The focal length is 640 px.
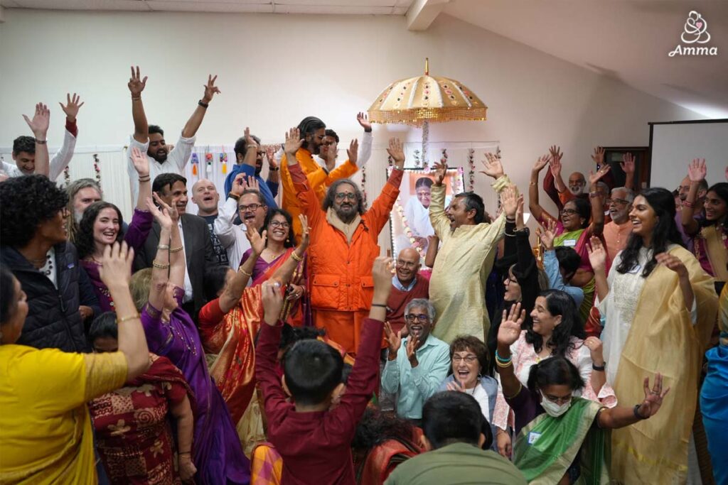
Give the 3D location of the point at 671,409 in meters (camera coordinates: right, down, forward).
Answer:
(1.48, 0.80, 3.05)

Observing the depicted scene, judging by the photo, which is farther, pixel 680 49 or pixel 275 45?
pixel 275 45

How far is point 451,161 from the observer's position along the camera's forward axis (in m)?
7.28

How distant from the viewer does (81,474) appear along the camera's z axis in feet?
6.02

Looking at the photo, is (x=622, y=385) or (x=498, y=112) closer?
(x=622, y=385)

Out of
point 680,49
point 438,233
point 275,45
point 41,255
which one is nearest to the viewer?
point 41,255

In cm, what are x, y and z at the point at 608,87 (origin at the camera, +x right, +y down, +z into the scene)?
(286, -181, 742)

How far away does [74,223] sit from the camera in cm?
323

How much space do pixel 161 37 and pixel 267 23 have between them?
1121 mm

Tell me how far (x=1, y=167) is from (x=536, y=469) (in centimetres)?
397

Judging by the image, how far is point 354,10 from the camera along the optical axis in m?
6.86

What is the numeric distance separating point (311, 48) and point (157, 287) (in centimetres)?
512

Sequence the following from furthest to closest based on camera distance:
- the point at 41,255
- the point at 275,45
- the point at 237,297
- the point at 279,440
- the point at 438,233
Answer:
1. the point at 275,45
2. the point at 438,233
3. the point at 237,297
4. the point at 41,255
5. the point at 279,440

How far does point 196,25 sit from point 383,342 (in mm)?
4564

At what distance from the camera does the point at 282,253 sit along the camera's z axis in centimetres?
377

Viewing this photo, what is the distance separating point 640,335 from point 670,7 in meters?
3.46

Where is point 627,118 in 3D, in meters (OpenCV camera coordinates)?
(3.09, -1.46, 7.45)

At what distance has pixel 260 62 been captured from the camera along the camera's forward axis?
6867 mm

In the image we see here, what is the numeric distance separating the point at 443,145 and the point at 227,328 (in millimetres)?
4594

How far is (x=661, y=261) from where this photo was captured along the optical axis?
2.92 m

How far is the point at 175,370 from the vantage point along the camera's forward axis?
2314mm

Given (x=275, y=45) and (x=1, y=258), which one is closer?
(x=1, y=258)

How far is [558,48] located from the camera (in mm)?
7078
